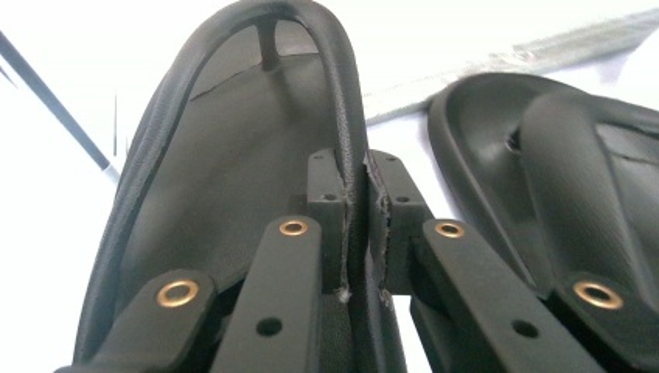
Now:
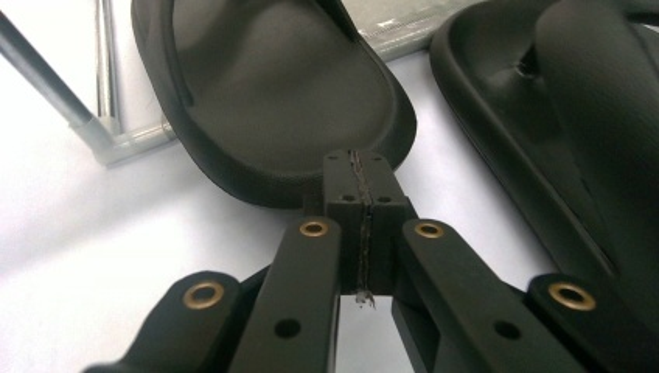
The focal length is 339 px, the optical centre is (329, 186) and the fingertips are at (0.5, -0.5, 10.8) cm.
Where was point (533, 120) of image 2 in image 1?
[517, 198]
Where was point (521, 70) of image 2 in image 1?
[510, 145]
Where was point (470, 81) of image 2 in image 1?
[462, 153]
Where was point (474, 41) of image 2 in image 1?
[470, 111]
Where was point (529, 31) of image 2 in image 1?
[520, 111]
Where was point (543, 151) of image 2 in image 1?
[521, 233]
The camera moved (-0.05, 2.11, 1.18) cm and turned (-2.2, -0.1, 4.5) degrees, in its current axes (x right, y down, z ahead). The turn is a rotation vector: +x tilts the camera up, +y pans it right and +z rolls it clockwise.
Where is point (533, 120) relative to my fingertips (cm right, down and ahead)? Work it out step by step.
In image 1: (517, 198)
Lens distortion: small
Corrected for the turn = (517, 198) rotated by (2.2, 0.1, -4.5) degrees = (518, 170)
Parallax in y = 170 − 120 = 50 px
Pixels from centre = 170 − 186 = -16 px
Depth = (focal length × move down − pixels from centre × move ahead) ÷ parallax = (339 × 2.11 − (-16) × 1.18) ÷ 50 = (715.29 − (-18.88)) ÷ 50 = 734.17 ÷ 50 = 14.7 cm
Right of the camera ≈ 9.0 cm
Down from the camera ≈ -2.9 cm
Offset = (right, down, depth) − fingertips = (9.0, -2.9, 14.7) − (0.5, -0.5, 10.8) = (8.5, -2.4, 3.9) cm
Would closing now pinch that exact spot? no
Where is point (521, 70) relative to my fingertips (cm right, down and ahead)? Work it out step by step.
In image 1: (510, 145)
Lens distortion: small
Corrected for the turn = (510, 145) rotated by (2.2, 0.1, -4.5) degrees = (508, 117)
Parallax in y = 117 − 70 = 47 px
Pixels from centre = 117 − 186 = -69 px
Depth = (focal length × move down − pixels from centre × move ahead) ÷ parallax = (339 × 2.11 − (-69) × 1.18) ÷ 47 = (715.29 − (-81.42)) ÷ 47 = 796.71 ÷ 47 = 17.0 cm
Right of the camera ≈ 9.8 cm
Down from the camera ≈ -5.9 cm
Offset = (right, down, depth) − fingertips = (9.8, -5.9, 17.0) − (0.5, -0.5, 10.8) = (9.3, -5.4, 6.2) cm
Would closing now pinch that exact spot? no
